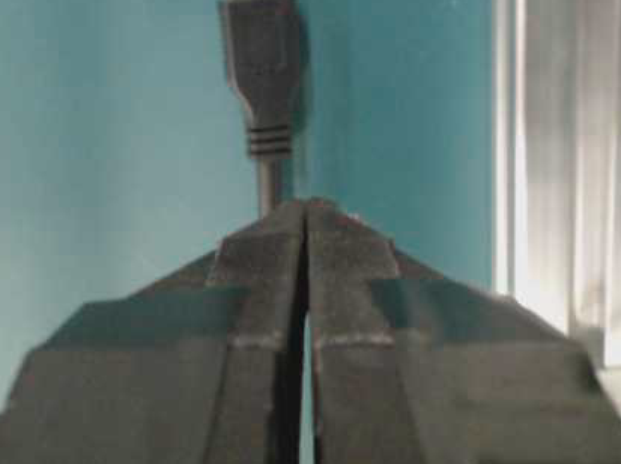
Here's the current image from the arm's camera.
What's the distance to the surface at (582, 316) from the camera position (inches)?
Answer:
8.1 in
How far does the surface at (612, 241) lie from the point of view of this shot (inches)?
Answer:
7.8 in
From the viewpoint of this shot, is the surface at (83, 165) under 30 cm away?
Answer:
Yes
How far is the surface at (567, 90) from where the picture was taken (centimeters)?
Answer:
18.9 cm
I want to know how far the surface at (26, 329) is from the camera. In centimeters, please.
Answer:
23.4 cm
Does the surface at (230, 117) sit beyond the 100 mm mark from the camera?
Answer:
Yes
